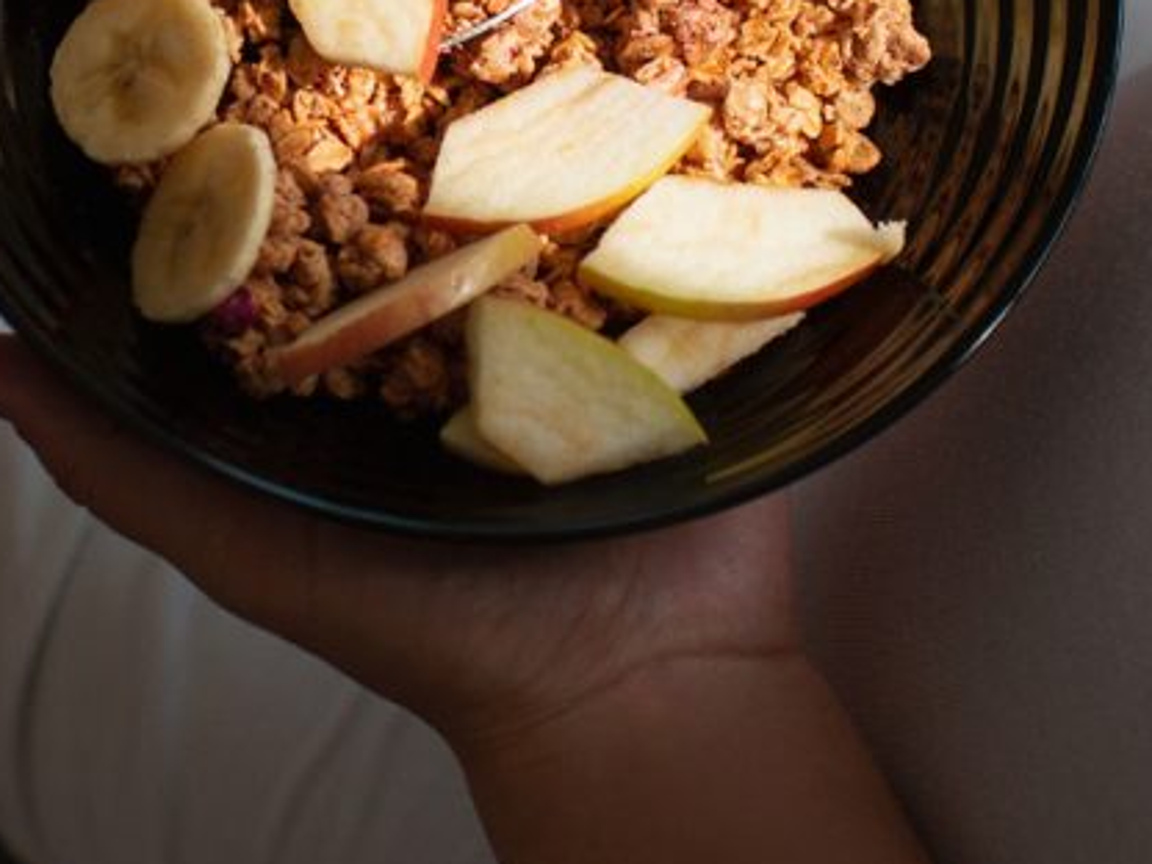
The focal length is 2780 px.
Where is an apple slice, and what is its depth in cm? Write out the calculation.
Pixel: (735, 250)
Endpoints: (585, 258), (904, 239)
Size in pixels = sqrt((904 - 585)^2 + (258 - 239)^2) = 320 px
Physical size ≈ 4.7 cm
Depth = focal length * physical size / size in pixels = 2780 * 4.7 / 320 = 40.8 cm
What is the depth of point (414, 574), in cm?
40.3
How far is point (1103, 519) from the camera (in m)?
0.41
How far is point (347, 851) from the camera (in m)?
0.43
